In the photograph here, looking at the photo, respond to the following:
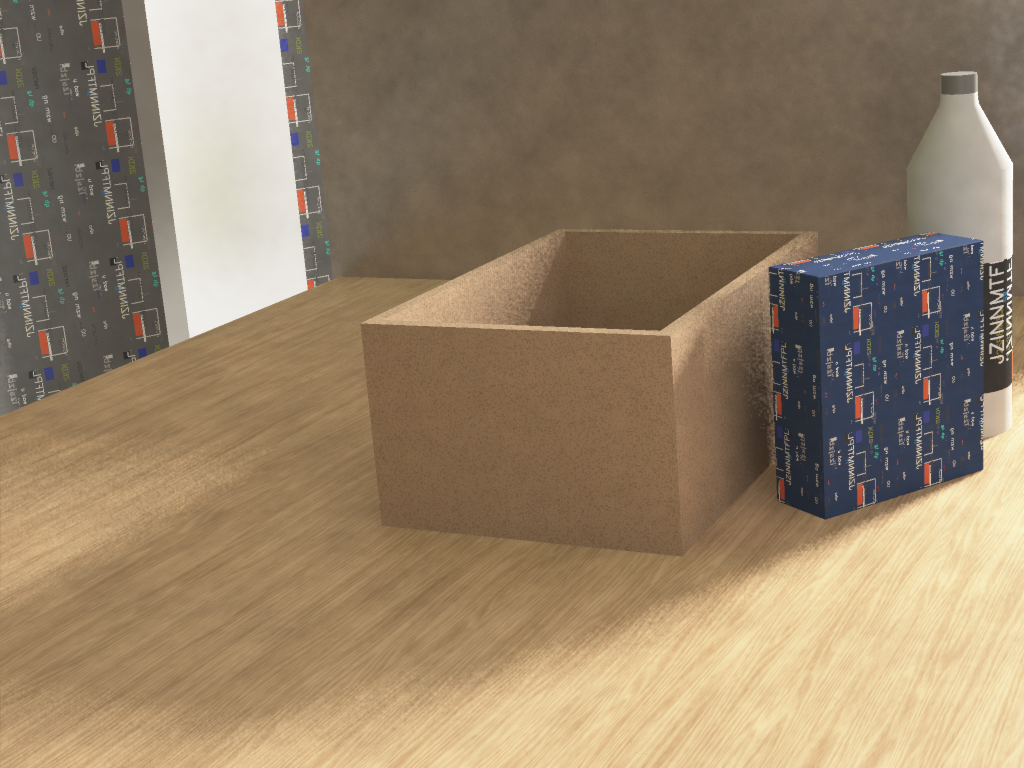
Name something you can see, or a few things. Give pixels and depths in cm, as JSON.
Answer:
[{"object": "box", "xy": [877, 371], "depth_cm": 128.3}]

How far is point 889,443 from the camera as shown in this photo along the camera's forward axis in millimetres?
1305

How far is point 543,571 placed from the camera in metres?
1.230

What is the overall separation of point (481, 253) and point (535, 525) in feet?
3.243

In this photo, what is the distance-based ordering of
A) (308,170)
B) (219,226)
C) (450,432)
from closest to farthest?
(450,432) < (219,226) < (308,170)

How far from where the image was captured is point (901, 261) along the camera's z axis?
127.4 centimetres

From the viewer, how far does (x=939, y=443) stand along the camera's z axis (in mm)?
1334

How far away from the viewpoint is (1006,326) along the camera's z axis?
56.37 inches

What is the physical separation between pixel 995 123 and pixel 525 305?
0.672 meters

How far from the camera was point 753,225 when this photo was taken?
2.046 m

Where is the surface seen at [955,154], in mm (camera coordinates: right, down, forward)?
(371, -192, 1388)

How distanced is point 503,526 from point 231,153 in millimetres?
2793

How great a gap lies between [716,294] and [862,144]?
0.731m

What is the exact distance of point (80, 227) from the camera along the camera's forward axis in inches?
164.50

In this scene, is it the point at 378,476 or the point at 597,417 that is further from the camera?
the point at 378,476

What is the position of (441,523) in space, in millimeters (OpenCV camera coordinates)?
(-56, 111, 1324)

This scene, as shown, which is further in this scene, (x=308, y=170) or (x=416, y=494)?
(x=308, y=170)

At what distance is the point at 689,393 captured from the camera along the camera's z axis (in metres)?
1.232
